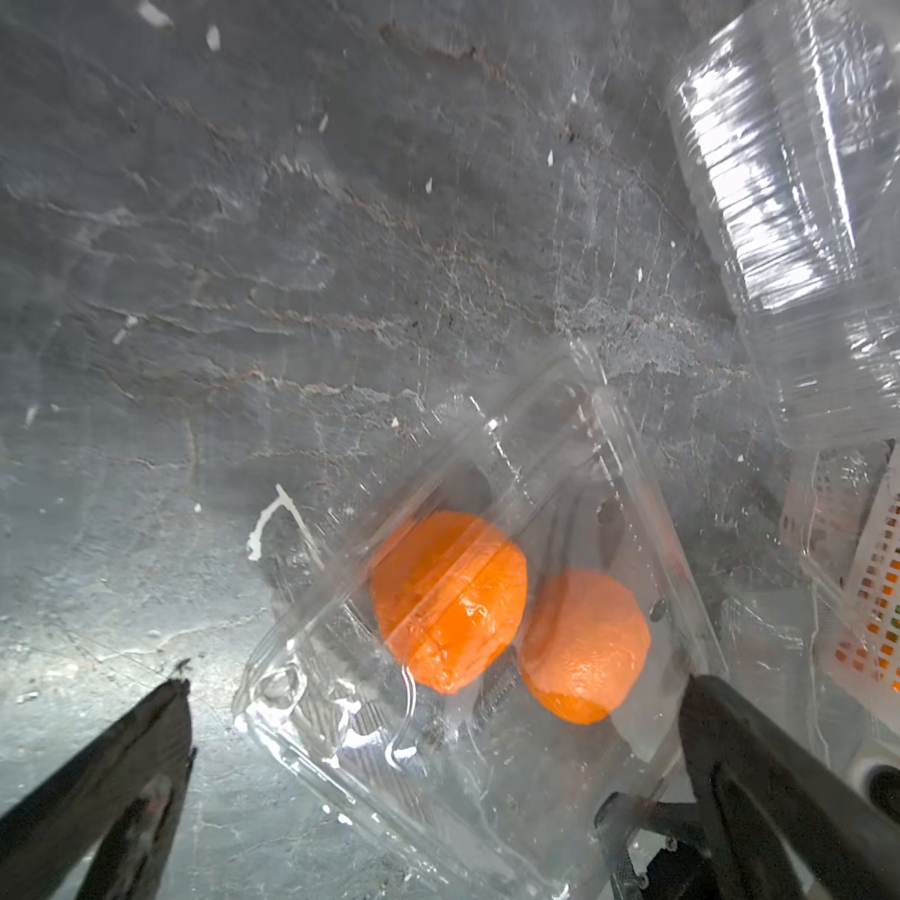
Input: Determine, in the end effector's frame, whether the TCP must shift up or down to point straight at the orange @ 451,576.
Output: down
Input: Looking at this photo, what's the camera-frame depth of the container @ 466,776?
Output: 24.4 centimeters
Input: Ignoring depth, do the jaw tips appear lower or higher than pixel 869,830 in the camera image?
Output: higher
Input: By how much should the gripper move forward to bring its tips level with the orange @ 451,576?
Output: 7.3 centimeters
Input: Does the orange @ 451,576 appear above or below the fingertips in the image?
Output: above
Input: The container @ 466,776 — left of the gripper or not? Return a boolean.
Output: false
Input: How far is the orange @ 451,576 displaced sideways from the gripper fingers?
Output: 0.4 centimeters to the right
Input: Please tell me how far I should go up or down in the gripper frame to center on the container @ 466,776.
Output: 16.2 centimeters down
